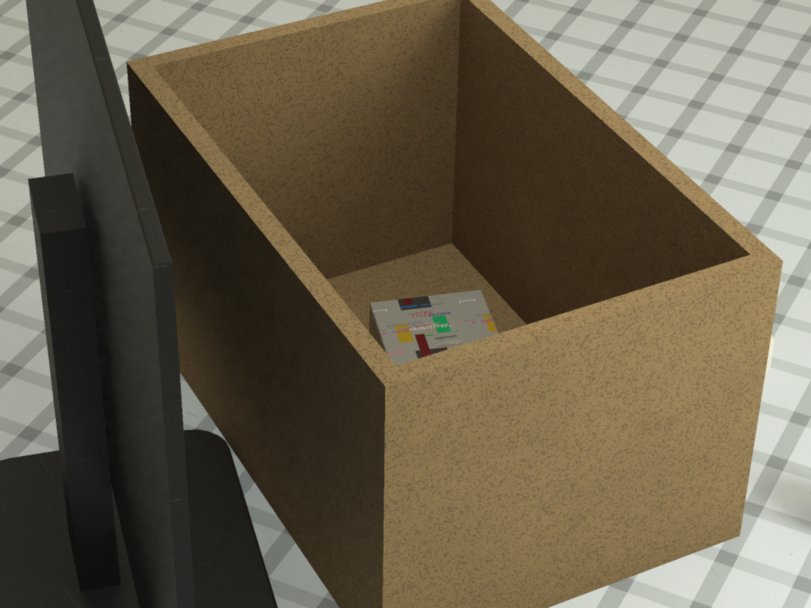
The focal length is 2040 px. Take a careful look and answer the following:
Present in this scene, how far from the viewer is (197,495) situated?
4.356 ft

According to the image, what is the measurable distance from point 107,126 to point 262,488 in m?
0.487

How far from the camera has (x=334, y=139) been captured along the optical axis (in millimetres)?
1459

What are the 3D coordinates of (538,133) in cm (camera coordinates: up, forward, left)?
(11.6, 139.1, -9.1)

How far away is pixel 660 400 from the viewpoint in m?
1.205

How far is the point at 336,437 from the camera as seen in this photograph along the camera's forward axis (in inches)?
46.52

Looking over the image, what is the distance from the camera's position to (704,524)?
4.248 ft

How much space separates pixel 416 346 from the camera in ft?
4.667

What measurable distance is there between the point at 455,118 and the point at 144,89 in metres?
0.266

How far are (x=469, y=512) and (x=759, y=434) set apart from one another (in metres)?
0.304

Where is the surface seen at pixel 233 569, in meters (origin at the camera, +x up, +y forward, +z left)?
(-0.166, 1.274, 0.107)

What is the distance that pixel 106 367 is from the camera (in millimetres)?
1131

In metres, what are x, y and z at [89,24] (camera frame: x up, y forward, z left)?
(0.130, 0.947, 0.147)

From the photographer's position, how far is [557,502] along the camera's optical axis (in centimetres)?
121.2

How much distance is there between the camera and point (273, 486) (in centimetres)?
131.8

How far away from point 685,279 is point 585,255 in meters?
0.212

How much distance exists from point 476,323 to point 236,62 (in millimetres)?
250

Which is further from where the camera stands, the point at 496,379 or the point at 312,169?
the point at 312,169

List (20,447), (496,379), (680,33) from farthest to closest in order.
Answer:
(680,33) > (20,447) > (496,379)

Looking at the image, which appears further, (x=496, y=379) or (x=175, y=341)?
(x=496, y=379)

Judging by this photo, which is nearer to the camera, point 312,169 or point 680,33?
point 312,169

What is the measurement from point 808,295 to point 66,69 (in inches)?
26.06

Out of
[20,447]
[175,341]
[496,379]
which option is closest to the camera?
[175,341]
